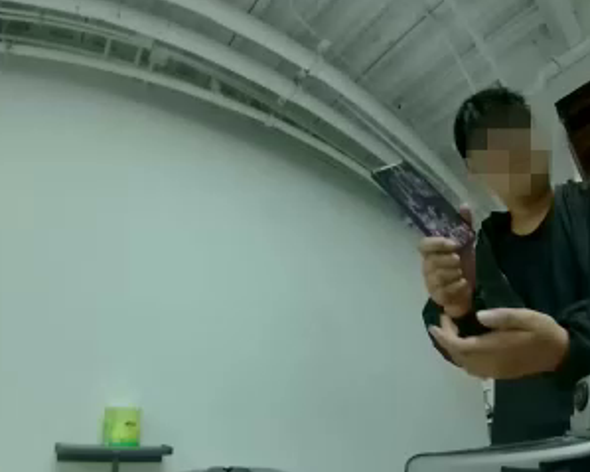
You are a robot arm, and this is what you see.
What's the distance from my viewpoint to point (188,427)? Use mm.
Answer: 683 millimetres.
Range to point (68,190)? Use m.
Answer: It's about 0.839 metres away.
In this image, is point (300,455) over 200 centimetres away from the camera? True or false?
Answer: False.
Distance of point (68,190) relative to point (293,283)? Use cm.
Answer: Somewhere around 93.7 centimetres.
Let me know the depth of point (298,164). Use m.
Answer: Depth: 1.843 metres.
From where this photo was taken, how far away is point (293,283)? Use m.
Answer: Somewhere near 1.276 metres.
